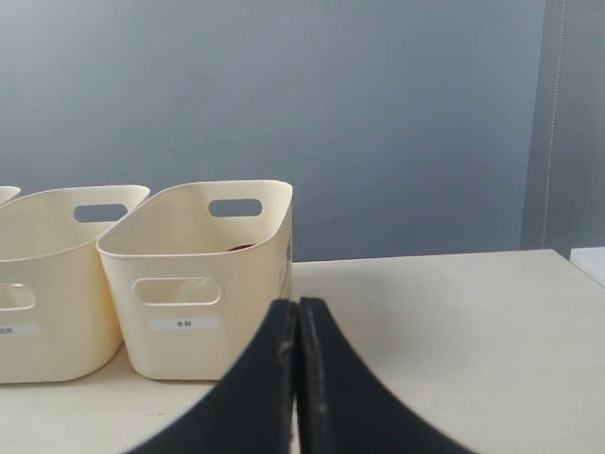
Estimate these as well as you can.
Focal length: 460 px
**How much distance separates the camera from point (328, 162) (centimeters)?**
96.7 centimeters

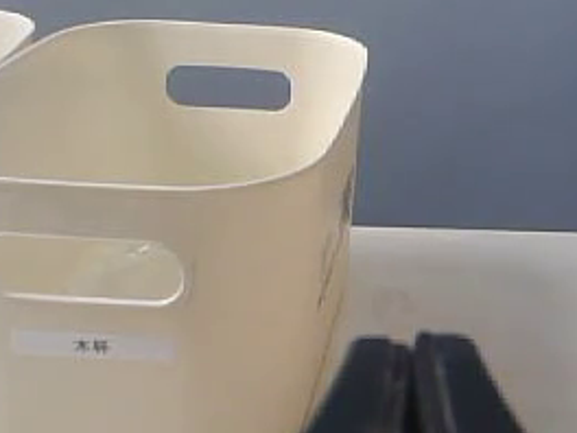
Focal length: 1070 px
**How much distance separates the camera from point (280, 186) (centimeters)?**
42.0 centimeters

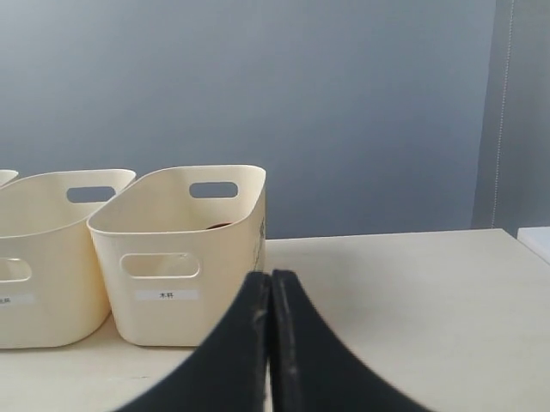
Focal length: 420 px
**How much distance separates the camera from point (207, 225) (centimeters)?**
65.9 centimeters

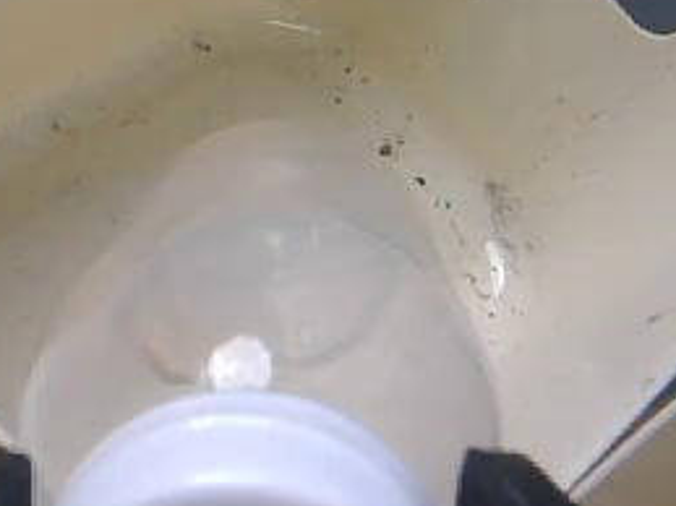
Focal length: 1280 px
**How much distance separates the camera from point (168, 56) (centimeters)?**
41.6 centimeters

